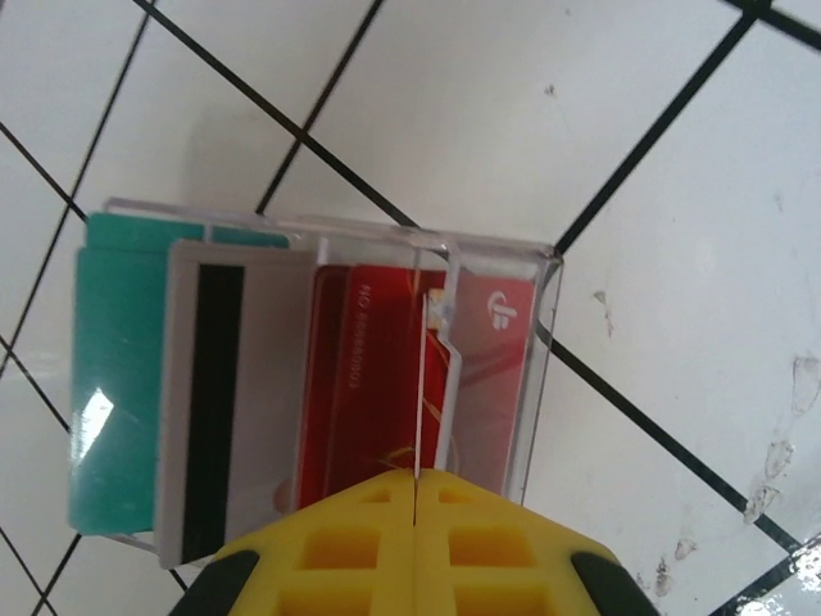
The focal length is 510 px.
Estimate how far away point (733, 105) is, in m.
0.130
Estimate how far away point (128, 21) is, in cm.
22.0
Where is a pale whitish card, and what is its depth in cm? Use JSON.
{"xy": [263, 385], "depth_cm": 13.9}
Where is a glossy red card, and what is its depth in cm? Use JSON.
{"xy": [366, 385], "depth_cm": 12.9}
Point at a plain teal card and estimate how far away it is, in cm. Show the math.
Pixel: (116, 385)
Opposite edges: (108, 533), (122, 252)
Span in the image = sqrt((122 - 108)**2 + (533 - 252)**2) = 281 px
Real span ~ 8.2 cm
Depth = focal length * real span / span in the image = 510 * 8.2 / 281 = 14.9 cm
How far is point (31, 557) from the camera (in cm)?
28.7
